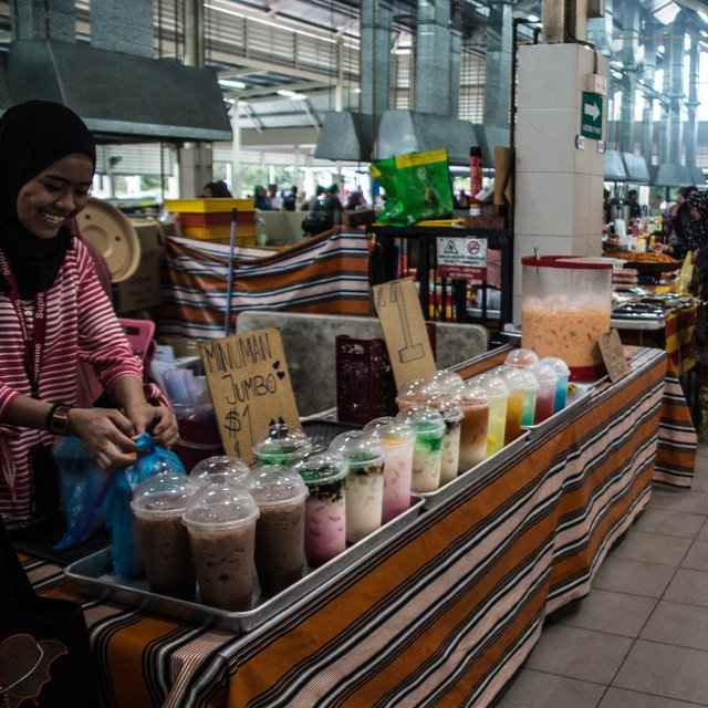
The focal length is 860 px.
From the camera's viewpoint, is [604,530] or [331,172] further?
[331,172]

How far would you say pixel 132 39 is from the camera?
230 inches

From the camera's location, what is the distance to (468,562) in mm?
2143

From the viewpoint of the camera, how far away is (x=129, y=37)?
583 centimetres

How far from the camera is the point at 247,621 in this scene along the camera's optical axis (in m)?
1.38

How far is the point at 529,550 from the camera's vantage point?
8.58 ft

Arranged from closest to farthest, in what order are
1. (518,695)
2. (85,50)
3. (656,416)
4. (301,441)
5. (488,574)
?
(301,441) → (488,574) → (518,695) → (656,416) → (85,50)

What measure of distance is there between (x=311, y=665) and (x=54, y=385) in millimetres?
895

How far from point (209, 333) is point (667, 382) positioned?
11.4ft

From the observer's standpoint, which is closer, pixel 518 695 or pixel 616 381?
pixel 518 695

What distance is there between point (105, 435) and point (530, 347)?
7.58ft

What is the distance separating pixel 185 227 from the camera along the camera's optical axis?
736 cm

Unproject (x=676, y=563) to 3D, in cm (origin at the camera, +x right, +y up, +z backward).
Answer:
(143, -93, -379)

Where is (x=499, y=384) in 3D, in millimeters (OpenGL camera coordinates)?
(418, -87, -2459)

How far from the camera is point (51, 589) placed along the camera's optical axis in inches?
61.0

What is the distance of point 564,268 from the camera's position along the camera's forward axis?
11.3 ft

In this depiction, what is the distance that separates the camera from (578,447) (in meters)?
3.03

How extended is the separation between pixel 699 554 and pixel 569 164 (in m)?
2.15

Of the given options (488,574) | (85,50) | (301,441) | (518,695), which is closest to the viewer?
(301,441)

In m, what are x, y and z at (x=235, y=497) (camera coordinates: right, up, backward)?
(-0.20, -0.24, -1.45)

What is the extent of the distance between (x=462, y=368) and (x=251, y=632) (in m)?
2.17

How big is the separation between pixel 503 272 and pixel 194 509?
121 inches
